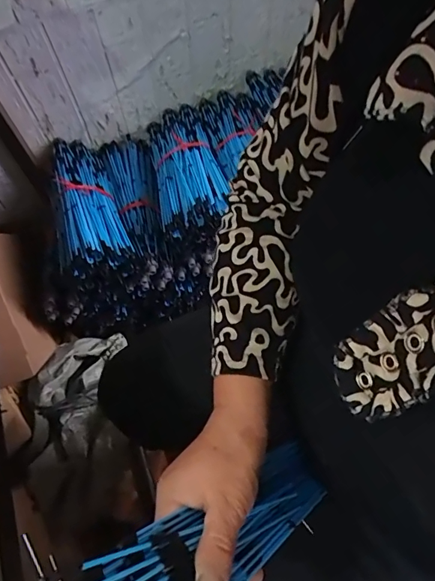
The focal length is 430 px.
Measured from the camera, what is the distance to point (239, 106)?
2.714 feet

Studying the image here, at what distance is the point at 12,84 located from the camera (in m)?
0.693

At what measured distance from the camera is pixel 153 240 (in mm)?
783

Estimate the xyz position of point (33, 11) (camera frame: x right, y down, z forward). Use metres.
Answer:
(-0.269, -0.410, 0.613)

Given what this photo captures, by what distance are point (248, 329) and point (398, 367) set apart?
0.129 meters

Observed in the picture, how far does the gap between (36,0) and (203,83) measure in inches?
13.10

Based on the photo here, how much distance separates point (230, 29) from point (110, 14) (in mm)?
218

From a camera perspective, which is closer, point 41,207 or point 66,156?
point 66,156

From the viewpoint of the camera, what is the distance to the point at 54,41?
2.200 ft

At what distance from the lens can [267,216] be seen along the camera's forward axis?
1.138ft

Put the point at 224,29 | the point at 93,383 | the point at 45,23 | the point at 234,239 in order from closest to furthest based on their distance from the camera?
the point at 234,239 → the point at 45,23 → the point at 224,29 → the point at 93,383

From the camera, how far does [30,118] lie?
0.772m

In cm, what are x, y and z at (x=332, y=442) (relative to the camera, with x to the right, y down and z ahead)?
(10.6, 13.9, 39.7)

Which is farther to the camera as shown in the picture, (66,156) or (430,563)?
(66,156)

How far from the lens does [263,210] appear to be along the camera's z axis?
346 mm

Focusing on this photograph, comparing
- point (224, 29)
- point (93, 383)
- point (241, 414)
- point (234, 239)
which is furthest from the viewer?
point (93, 383)

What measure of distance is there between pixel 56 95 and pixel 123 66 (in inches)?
5.42

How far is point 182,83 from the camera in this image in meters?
0.822

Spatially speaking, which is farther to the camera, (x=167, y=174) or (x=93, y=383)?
(x=93, y=383)

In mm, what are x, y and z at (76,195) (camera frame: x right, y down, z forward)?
(-246, -165, 736)

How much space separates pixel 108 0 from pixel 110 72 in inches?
5.01

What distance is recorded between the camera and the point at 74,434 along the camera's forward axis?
0.876 m

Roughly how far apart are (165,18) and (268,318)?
0.603 metres
